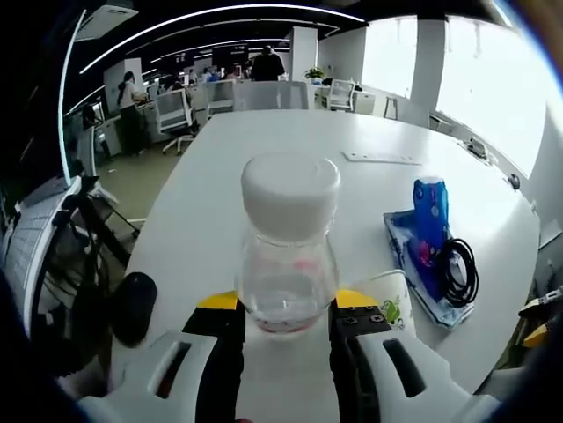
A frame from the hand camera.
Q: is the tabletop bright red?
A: no, the tabletop is white.
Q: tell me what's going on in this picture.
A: a gripper is holding a clear bottle with a white cap over a white table, with a few items on the table and people in an office behind it.
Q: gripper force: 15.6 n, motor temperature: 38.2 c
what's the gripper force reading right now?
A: the gripper force is 15.6 n.
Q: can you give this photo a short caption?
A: a gripper holds a small clear bottle at a white office table.
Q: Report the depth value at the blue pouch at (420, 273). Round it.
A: 8 inches
